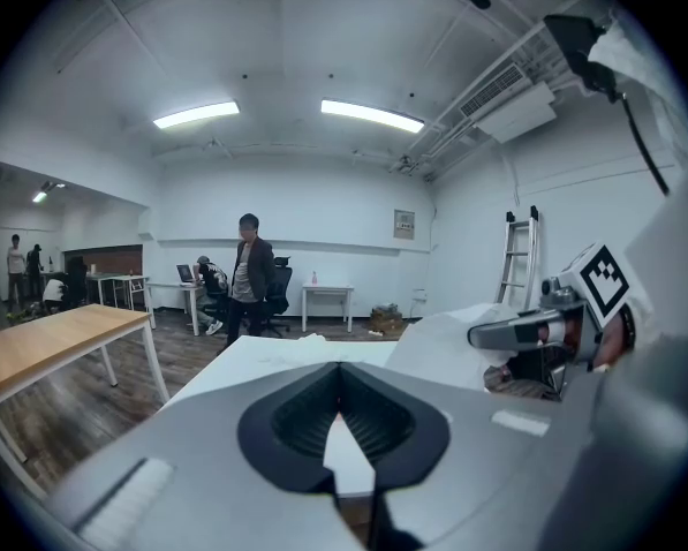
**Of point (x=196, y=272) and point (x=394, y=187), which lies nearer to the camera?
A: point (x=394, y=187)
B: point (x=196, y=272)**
B

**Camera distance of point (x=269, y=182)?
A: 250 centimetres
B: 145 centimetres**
A

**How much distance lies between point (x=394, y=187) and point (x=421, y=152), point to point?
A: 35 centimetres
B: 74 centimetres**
B

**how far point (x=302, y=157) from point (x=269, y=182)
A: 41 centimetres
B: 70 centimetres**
B

